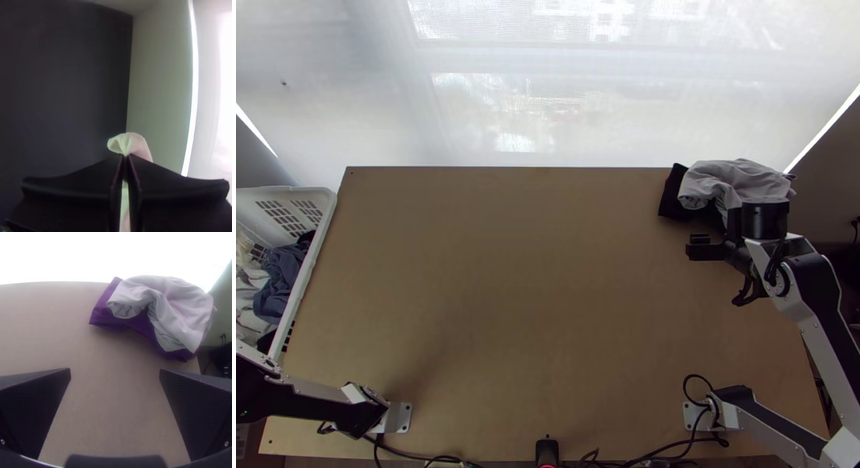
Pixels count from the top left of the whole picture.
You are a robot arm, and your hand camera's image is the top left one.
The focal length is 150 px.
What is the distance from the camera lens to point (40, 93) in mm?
842

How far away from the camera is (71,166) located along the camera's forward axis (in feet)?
3.35

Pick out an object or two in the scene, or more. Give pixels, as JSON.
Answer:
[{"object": "white cloth", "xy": [129, 143]}]

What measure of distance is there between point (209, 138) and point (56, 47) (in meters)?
1.01

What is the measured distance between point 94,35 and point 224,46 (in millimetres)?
825

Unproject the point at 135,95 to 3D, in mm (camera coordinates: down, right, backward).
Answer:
(-151, 143, -1081)

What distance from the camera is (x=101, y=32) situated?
95.9cm

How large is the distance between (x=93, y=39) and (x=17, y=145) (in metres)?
0.89

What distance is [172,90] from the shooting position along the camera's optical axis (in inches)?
30.11

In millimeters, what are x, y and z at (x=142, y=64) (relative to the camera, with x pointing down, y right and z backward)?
(-367, 185, -1001)

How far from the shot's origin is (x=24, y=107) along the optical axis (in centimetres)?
80.4

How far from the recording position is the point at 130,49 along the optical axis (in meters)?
1.10

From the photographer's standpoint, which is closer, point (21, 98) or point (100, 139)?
point (21, 98)

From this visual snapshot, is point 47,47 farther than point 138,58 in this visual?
No

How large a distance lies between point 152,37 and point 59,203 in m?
1.05

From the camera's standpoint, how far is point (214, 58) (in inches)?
20.78

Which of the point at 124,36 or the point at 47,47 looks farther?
the point at 124,36

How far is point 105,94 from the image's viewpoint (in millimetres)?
1065
